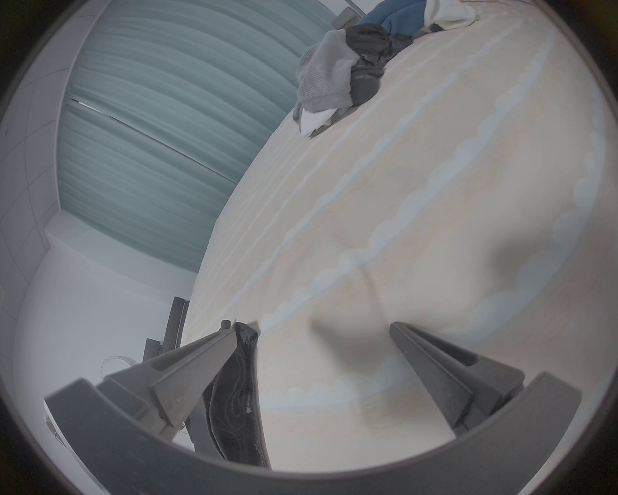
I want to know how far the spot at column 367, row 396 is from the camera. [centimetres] The spot at column 367, row 396 sits about 6.8 centimetres away.
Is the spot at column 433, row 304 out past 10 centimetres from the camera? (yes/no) no
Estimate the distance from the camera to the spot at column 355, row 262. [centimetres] About 11.2 centimetres from the camera.
